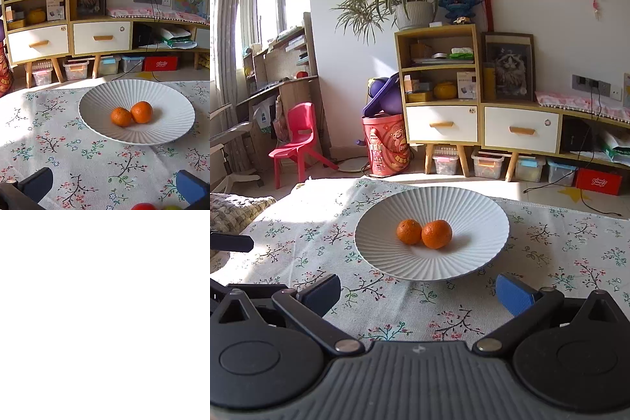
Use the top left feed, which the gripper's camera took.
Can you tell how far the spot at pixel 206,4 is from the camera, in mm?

Approx. 1450mm

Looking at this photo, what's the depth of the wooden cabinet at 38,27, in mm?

Approx. 1012mm

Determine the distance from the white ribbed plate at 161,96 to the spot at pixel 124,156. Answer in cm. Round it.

Approx. 17cm

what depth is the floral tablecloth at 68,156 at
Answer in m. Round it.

Approx. 0.29m

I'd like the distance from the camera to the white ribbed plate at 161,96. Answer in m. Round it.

Approx. 0.39m

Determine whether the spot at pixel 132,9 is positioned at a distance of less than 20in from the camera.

No

